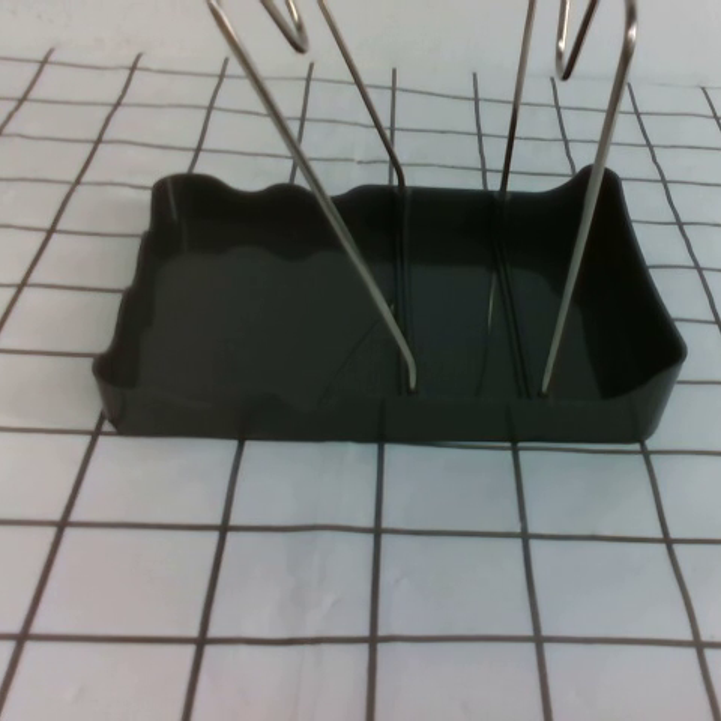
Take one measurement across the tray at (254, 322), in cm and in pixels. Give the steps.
True size ≈ 21.8 cm
Edge pixels: (120, 305), (664, 305)
Size in pixels = 664 - 120 = 544 px
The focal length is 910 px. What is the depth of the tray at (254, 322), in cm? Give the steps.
Depth = focal length × true size / size in pixels = 910 × 21.8 / 544 = 36.5 cm
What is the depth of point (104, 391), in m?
0.317
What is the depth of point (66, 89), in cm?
49.9
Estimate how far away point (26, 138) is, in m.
0.460
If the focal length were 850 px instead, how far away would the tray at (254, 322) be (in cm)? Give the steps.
Depth = focal length × true size / size in pixels = 850 × 21.8 / 544 = 34.1 cm
